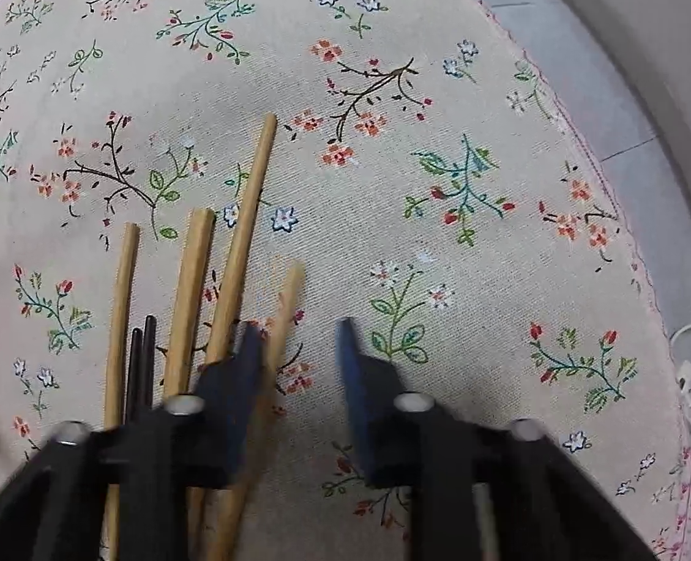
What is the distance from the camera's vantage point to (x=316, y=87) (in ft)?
0.430

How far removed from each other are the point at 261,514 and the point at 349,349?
0.073 metres

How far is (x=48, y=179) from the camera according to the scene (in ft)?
0.403

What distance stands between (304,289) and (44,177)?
0.417 ft

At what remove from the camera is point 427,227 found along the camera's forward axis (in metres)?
0.130

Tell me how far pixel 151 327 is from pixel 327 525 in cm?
9.7

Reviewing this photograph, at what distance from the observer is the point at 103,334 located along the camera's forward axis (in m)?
0.122

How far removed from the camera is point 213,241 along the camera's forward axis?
128 millimetres

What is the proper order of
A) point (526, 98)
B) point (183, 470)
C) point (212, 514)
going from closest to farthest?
1. point (183, 470)
2. point (212, 514)
3. point (526, 98)

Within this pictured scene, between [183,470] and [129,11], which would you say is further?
[129,11]

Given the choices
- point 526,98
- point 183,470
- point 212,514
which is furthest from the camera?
point 526,98

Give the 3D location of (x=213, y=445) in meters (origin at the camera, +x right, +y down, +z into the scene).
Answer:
(-0.026, 0.034, 0.069)

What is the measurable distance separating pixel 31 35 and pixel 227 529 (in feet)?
0.923

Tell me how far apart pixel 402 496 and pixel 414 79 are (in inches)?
6.23

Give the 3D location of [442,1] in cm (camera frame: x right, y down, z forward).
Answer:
(5.1, -13.0, 13.9)

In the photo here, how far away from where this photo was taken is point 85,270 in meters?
0.125

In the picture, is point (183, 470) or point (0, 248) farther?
point (0, 248)

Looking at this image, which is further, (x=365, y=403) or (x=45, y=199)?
(x=45, y=199)

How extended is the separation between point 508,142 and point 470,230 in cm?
4.2

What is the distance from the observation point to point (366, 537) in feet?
0.381

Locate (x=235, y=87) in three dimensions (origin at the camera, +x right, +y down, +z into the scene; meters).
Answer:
(-0.042, -0.075, 0.129)

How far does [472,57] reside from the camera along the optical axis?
137mm

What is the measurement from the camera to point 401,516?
11.8 centimetres
